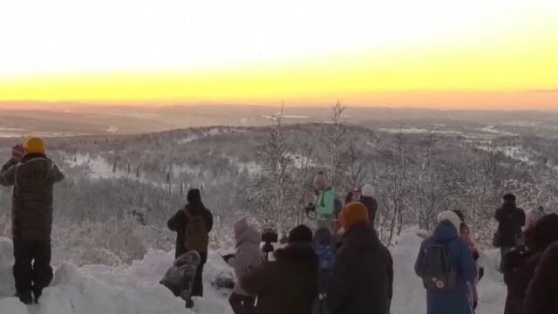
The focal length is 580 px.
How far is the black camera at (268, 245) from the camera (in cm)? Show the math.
Endpoints: (267, 227), (267, 260)
Actual size ≈ 37.0 cm
Size in pixels = 260 − 227 = 33 px
Distance from the camera = focal length × actual size ÷ size in pixels = 580 × 37.0 ÷ 33 = 650.3 cm
